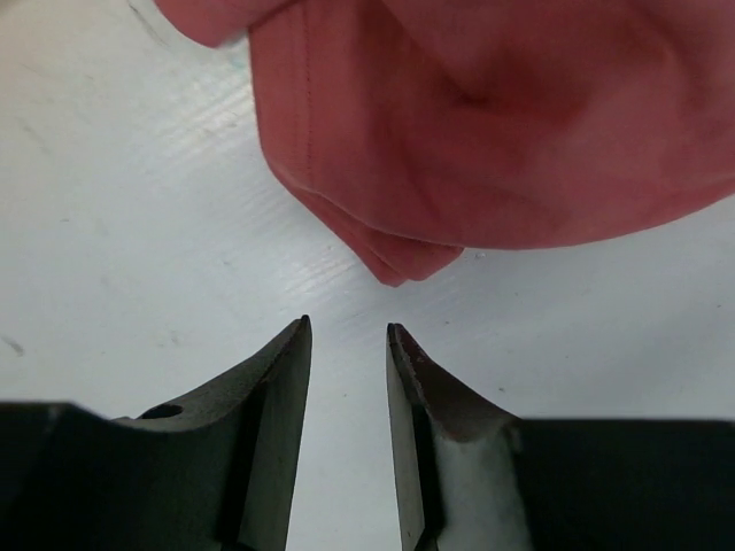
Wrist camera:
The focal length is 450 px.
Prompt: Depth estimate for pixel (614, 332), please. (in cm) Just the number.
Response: 21.6

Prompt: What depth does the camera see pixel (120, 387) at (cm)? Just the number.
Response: 22.9

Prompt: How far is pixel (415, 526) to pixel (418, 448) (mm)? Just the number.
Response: 16

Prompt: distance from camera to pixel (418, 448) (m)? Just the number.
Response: 0.070

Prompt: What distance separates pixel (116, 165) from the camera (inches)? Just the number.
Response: 7.1

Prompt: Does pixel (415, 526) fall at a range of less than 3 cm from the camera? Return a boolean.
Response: false

